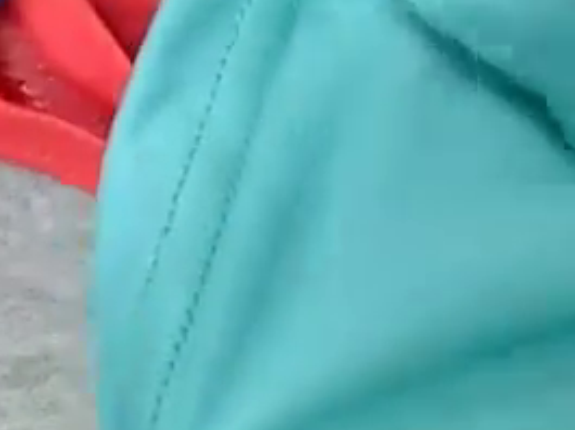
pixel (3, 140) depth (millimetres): 149
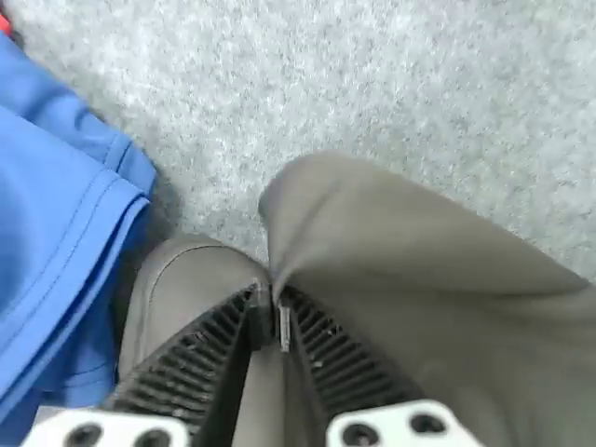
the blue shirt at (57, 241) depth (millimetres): 167
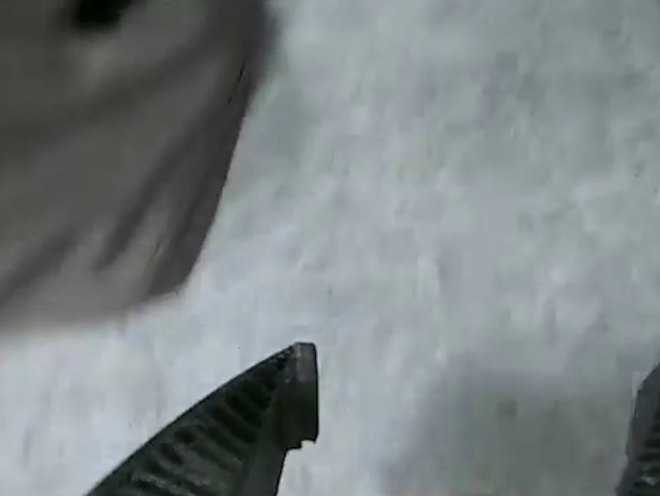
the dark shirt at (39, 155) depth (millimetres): 157
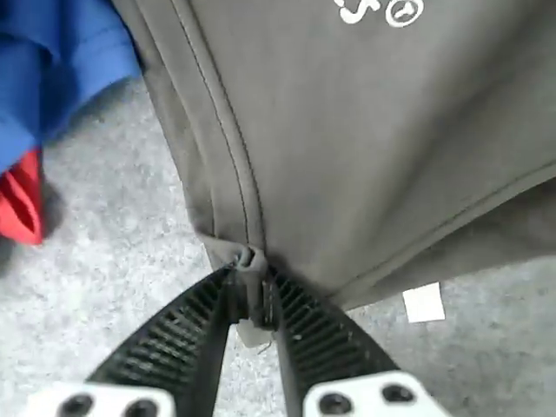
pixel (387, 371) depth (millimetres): 82
